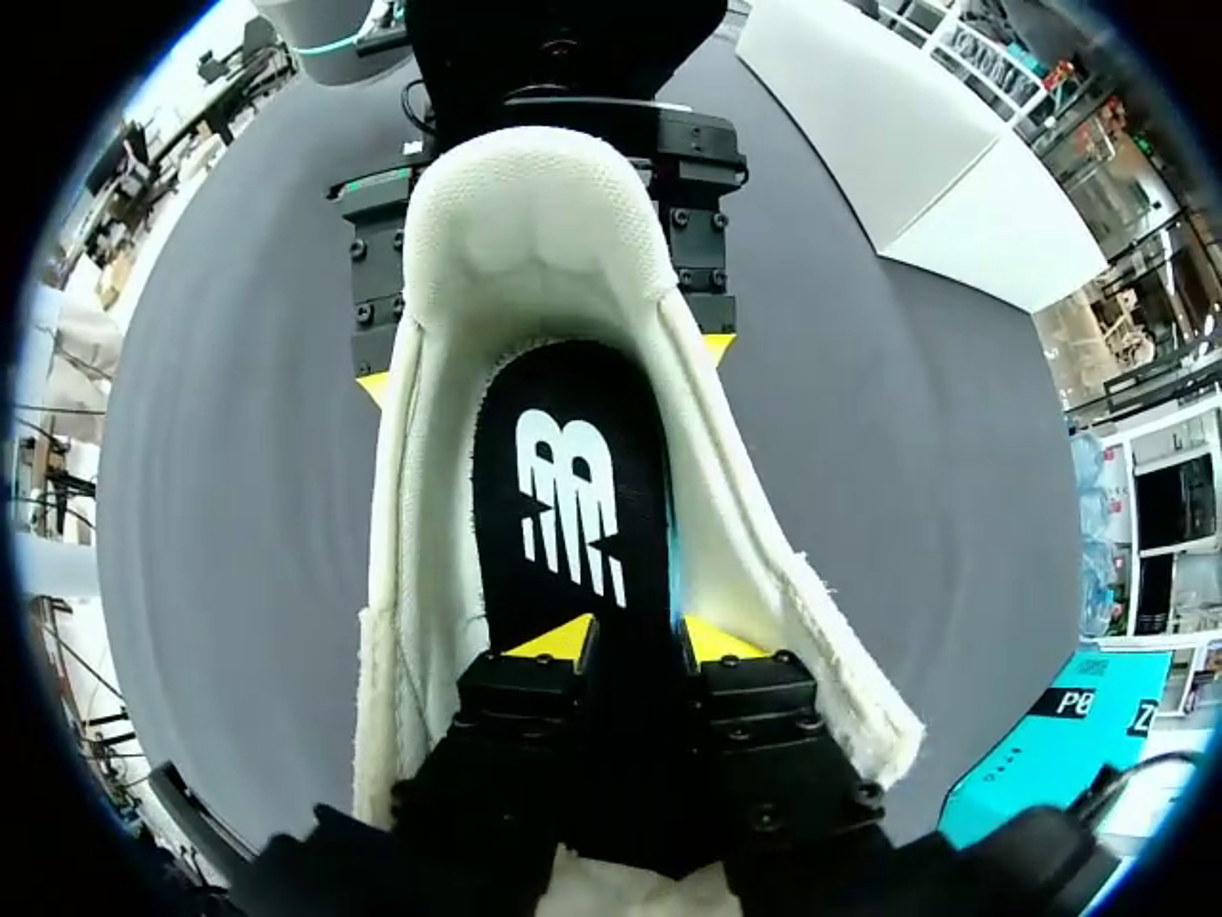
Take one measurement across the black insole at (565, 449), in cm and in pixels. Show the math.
Actual span ≈ 7.8 cm
Edge pixels: (552, 344), (585, 611)
Span in pixels = √((585 − 552)² + (611 − 344)²) = 269 px
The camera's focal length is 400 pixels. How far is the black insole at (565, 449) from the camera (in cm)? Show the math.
Distance = focal length × actual span / span in pixels = 400 × 7.8 / 269 = 11.6 cm
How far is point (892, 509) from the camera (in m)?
0.179
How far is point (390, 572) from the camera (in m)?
0.068
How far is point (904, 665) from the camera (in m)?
0.165
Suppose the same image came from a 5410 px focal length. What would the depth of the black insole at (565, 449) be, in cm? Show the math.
Distance = focal length × actual span / span in pixels = 5410 × 7.8 / 269 = 156.9 cm
